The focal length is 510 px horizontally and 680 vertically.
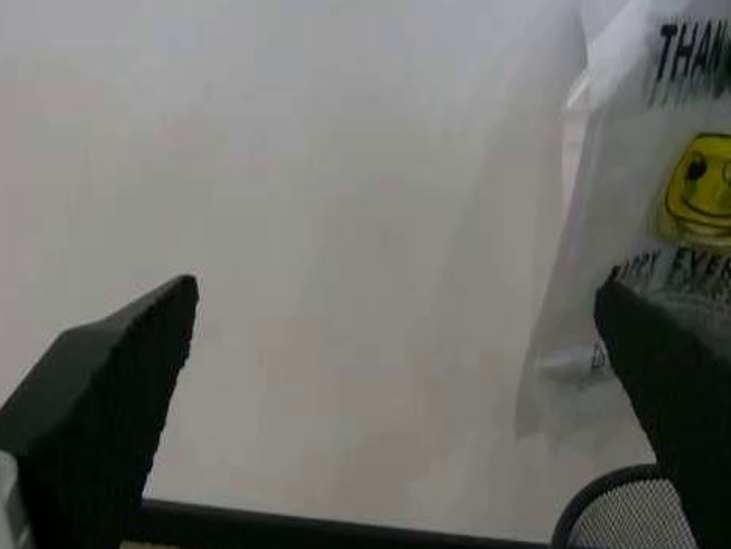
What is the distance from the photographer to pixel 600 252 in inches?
17.26

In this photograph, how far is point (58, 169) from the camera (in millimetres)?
511

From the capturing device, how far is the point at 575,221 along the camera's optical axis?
16.31 inches

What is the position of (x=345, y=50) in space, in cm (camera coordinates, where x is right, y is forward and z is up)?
(-1.7, 46.5, 15.2)

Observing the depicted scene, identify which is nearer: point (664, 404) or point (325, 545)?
point (664, 404)

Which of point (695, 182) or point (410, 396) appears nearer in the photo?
point (695, 182)

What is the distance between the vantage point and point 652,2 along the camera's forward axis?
0.389m

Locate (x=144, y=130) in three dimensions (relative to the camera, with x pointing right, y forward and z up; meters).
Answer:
(-0.215, 0.495, 0.106)

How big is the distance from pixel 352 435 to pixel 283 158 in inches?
9.45

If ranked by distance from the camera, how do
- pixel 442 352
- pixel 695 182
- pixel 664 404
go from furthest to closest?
pixel 442 352 > pixel 695 182 > pixel 664 404

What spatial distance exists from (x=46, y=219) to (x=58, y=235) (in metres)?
0.017

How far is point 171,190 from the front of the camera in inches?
20.03

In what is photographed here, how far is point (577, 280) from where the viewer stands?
1.433ft

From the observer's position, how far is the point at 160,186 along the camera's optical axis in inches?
20.03

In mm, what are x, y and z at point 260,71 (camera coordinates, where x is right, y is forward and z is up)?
(-97, 474, 141)

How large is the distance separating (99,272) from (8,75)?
0.538ft

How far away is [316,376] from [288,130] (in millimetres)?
197

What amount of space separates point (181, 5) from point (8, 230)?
0.268 m

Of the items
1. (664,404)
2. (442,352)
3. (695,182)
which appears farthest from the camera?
(442,352)

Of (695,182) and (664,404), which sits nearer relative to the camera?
(664,404)

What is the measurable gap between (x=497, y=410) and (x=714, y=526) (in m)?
0.474

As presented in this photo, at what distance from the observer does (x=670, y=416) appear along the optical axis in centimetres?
9.9

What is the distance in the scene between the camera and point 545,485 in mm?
570
